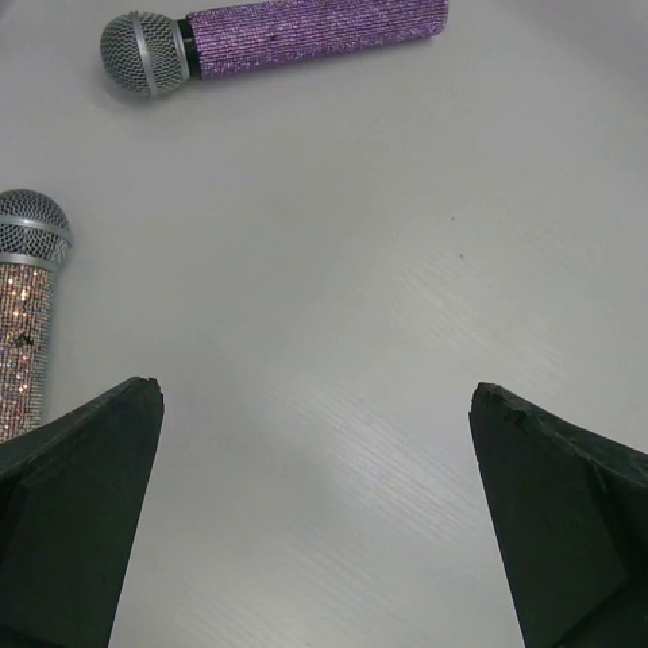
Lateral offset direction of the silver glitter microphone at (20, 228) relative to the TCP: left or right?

Easy: left.

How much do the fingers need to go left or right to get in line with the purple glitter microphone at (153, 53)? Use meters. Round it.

Something like 0.10 m to the left.

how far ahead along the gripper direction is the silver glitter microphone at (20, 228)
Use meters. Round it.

About 0.15 m along the axis.

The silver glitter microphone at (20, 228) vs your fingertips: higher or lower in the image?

In the image, the silver glitter microphone at (20, 228) appears higher than the fingertips.

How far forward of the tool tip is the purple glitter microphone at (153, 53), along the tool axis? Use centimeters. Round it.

26 cm forward.

